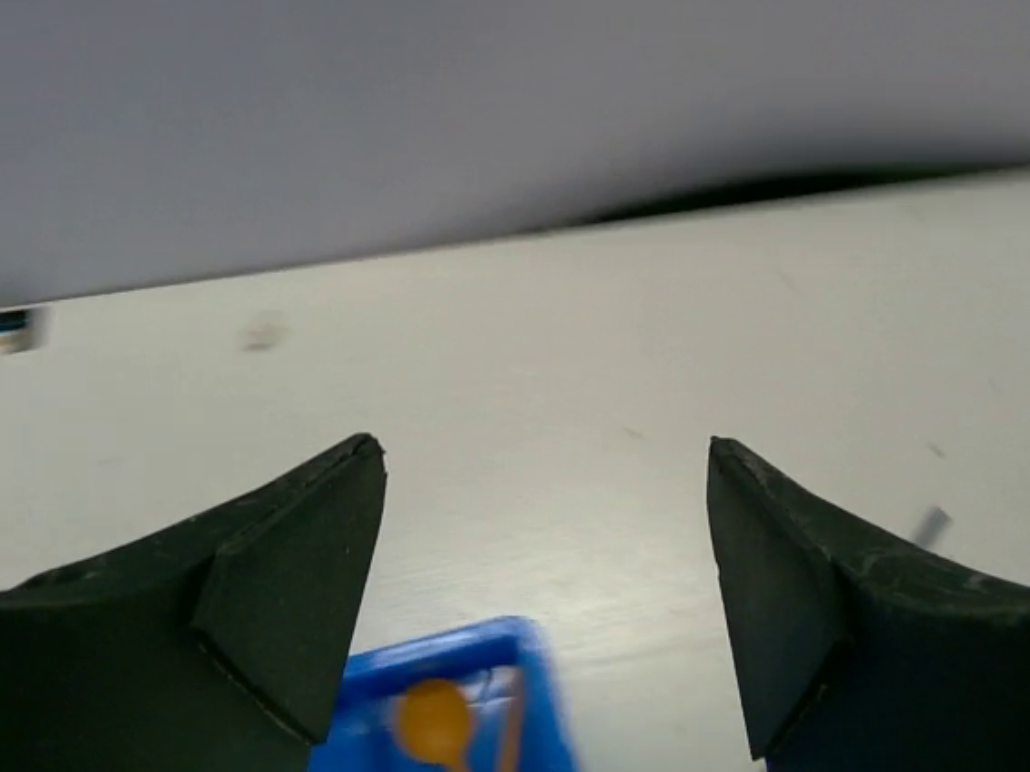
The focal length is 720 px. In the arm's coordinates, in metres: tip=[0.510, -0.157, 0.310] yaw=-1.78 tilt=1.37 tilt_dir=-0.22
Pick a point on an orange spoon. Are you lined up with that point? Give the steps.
Orange spoon: pixel (433, 714)
Going straight down, the gripper lands at: (529, 619)
Gap right in the picture ≈ -0.050 m
Gap up in the picture ≈ -0.040 m
Picture right, in the arm's axes = (cos(yaw), sin(yaw)) = (cos(-1.78), sin(-1.78)) = (-0.208, -0.978)
Picture up, in the arm's axes = (-sin(yaw), cos(yaw)) = (0.978, -0.208)
Move = gap right · picture right + gap up · picture up = -0.050 · (-0.208, -0.978) + (-0.040) · (0.978, -0.208) = (-0.029, 0.057) m
New position = tip + move = (0.510, -0.157) + (-0.029, 0.057) = (0.481, -0.100) m
Length of the move = √((-0.029)² + 0.057²) = 0.064 m
Lined up (within 0.02 m)? 0.064 ≥ 0.02, so no
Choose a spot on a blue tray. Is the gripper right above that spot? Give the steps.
Blue tray: pixel (360, 765)
Going straight down, the gripper lands at: (529, 619)
Gap right in the picture ≈ -0.087 m
Gap up in the picture ≈ -0.065 m
Picture right, in the arm's axes = (cos(yaw), sin(yaw)) = (cos(-1.78), sin(-1.78)) = (-0.208, -0.978)
Picture up, in the arm's axes = (-sin(yaw), cos(yaw)) = (0.978, -0.208)
Move = gap right · picture right + gap up · picture up = -0.087 · (-0.208, -0.978) + (-0.065) · (0.978, -0.208) = (-0.045, 0.099) m
New position = tip + move = (0.510, -0.157) + (-0.045, 0.099) = (0.465, -0.058) m
Length of the move = √((-0.045)² + 0.099²) = 0.109 m
Lined up (within 0.02 m)? 0.109 ≥ 0.02, so no
